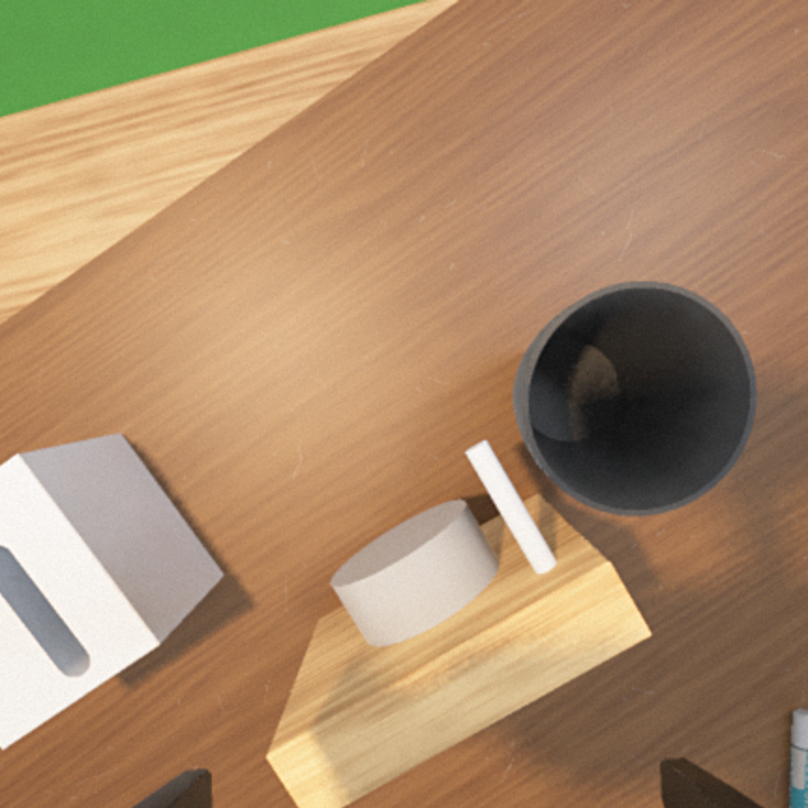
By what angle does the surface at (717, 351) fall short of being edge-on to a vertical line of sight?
4 degrees

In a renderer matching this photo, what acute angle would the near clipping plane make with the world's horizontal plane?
3 degrees

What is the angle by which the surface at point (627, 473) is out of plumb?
7 degrees

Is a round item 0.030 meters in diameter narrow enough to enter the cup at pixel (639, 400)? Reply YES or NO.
YES

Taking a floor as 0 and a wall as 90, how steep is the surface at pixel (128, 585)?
89 degrees

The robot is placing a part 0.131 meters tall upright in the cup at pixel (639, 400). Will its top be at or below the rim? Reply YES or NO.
NO

